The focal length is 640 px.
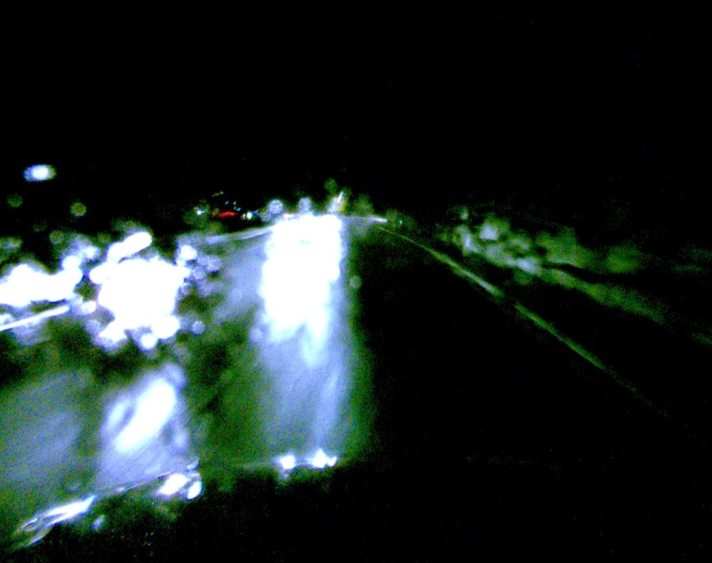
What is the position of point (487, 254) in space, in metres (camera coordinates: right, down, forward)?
(3.81, -0.75, 18.23)

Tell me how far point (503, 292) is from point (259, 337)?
198 inches

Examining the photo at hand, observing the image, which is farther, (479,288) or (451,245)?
(451,245)

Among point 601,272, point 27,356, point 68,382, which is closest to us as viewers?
point 27,356

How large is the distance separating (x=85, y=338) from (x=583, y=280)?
7056 mm

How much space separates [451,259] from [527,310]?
31.3 ft

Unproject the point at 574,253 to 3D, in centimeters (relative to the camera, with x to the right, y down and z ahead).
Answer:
(361, -44, 1033)

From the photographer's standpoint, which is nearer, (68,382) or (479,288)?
(68,382)

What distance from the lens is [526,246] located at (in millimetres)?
13019

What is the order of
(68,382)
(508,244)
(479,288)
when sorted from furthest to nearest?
(508,244)
(479,288)
(68,382)

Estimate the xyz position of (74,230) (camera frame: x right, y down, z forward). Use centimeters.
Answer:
(-345, -63, 796)

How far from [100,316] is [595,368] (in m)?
5.79

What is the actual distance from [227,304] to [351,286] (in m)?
3.40

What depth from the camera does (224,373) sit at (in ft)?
20.8

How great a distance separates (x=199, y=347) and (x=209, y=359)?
122 cm

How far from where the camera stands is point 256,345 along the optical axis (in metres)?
7.49

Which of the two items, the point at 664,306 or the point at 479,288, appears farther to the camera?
the point at 479,288

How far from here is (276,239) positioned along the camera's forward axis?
2882 cm

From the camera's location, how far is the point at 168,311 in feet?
27.0

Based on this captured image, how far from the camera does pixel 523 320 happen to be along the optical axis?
870cm

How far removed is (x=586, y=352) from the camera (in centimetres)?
673

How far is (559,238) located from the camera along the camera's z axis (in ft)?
36.1

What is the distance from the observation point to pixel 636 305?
293 inches
